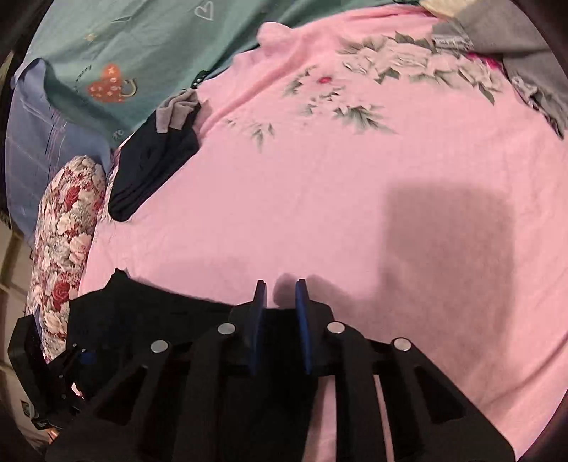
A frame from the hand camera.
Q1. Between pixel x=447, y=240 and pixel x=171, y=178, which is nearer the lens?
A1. Pixel x=447, y=240

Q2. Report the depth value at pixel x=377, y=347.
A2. 7.1 centimeters

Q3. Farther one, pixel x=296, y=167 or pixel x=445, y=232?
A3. Pixel x=296, y=167

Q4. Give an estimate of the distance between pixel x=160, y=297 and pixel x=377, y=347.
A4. 19.0 centimeters

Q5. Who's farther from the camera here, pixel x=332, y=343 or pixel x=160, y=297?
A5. Pixel x=160, y=297

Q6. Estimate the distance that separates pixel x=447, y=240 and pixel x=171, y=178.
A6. 33.0 centimeters

